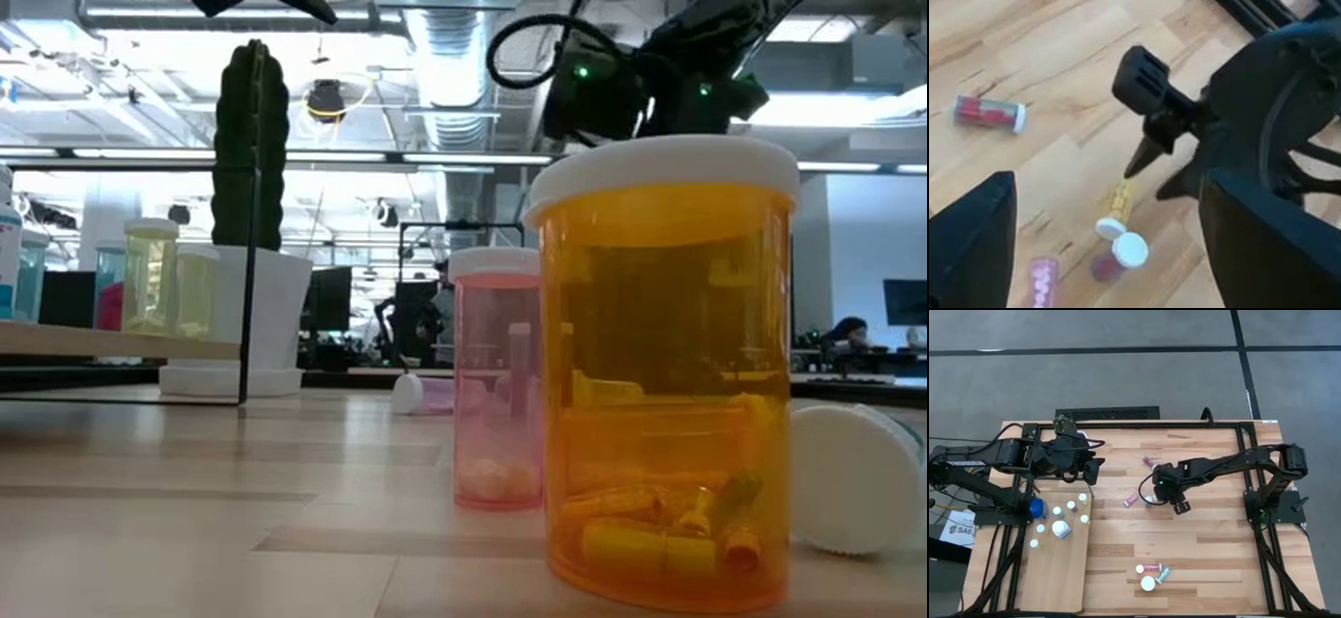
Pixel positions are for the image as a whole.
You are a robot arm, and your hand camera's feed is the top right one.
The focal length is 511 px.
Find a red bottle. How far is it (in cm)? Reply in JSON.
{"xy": [989, 112], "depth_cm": 46.8}
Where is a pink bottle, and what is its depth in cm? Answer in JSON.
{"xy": [1042, 300], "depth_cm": 40.4}
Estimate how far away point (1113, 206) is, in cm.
47.5
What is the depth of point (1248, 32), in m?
0.677
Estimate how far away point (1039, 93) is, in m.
0.516
